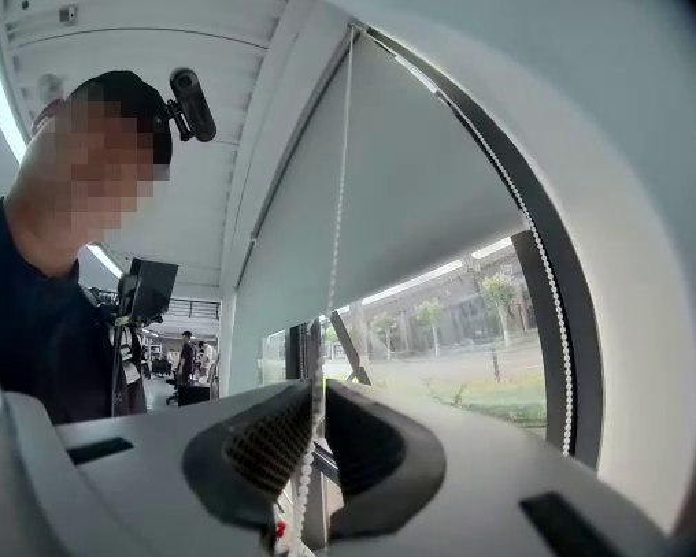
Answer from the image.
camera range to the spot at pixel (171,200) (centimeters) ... 154
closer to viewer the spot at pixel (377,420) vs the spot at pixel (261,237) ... spot at pixel (377,420)
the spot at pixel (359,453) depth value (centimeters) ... 7
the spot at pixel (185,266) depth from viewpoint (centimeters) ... 275
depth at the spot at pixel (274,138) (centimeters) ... 101
